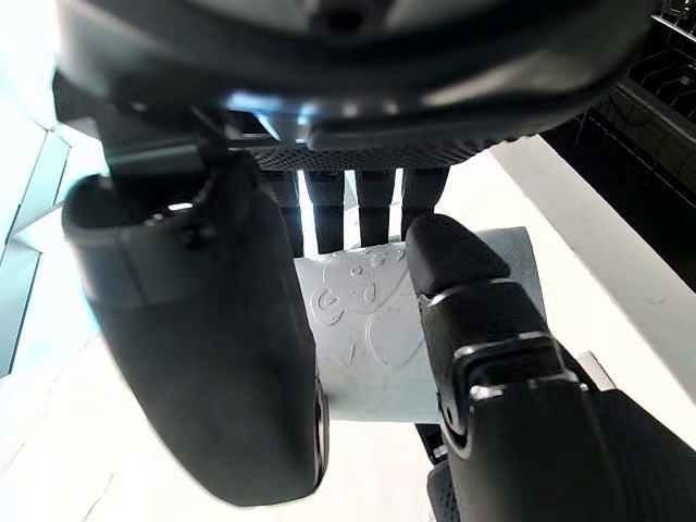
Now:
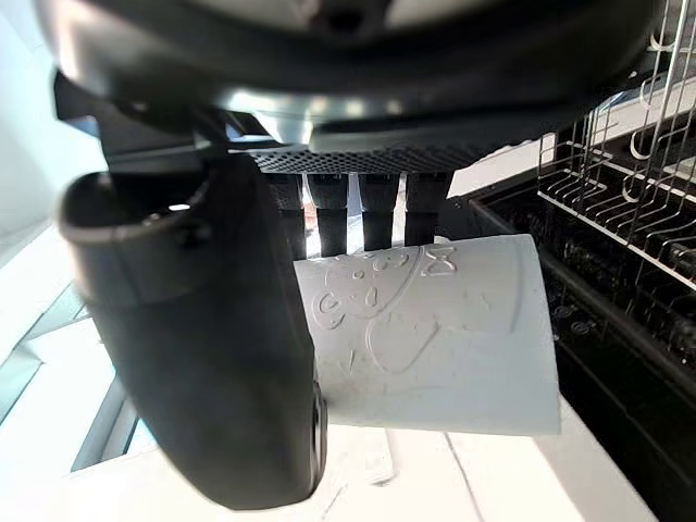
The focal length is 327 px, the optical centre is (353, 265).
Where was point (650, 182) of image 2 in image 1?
out of view
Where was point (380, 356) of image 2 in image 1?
moved
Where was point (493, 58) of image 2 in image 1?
on the gripper
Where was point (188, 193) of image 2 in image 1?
on the gripper
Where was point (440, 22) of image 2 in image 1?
on the gripper
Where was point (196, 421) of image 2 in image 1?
on the gripper
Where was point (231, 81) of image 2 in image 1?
on the gripper
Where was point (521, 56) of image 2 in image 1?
on the gripper
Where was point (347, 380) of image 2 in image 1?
moved
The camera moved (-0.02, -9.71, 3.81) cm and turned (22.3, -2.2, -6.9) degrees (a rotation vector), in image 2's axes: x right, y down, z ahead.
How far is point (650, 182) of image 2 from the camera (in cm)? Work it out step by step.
Same point in image 1: out of view, so can't triangulate
Depth ≈ 45.3 cm
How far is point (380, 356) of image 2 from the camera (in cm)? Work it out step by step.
Same point in image 1: it moved, so can't triangulate
Depth ≈ 10.3 cm
